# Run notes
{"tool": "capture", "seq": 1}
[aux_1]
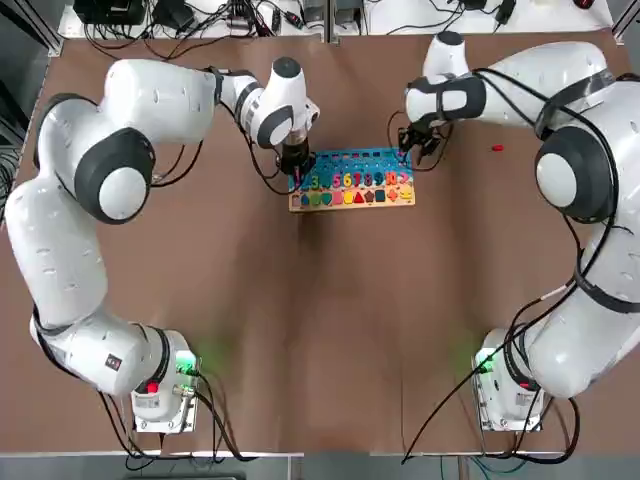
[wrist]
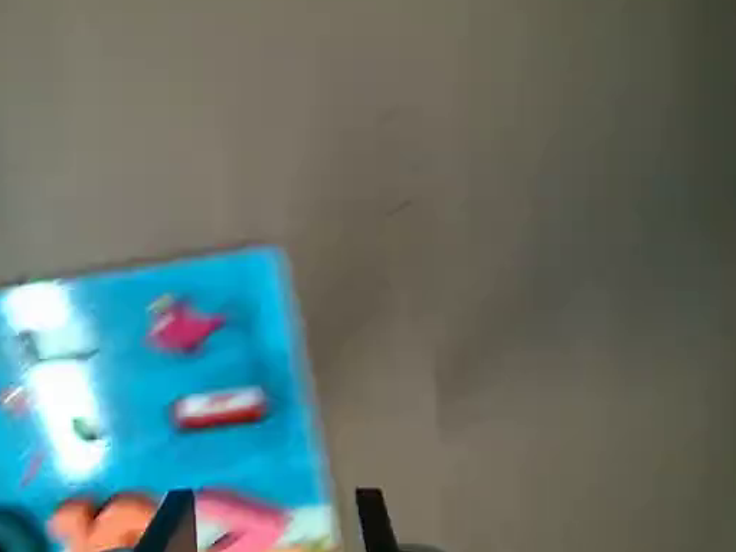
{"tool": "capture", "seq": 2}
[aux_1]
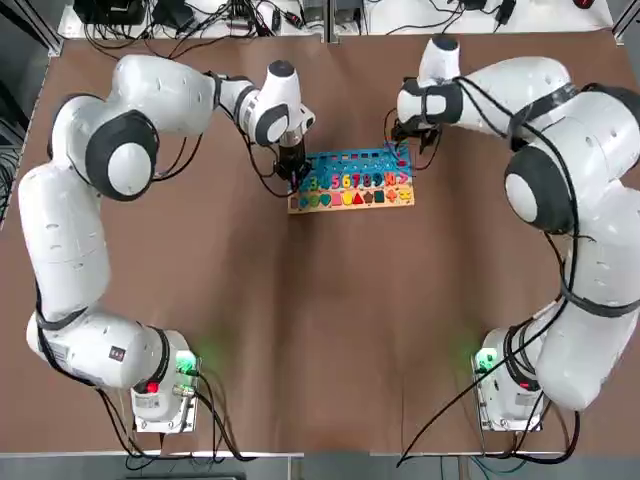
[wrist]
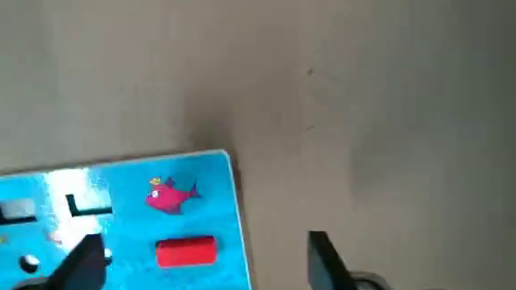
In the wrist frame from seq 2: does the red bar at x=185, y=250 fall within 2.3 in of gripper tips Yes.
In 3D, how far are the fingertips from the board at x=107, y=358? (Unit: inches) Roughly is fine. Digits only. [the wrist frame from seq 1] 3
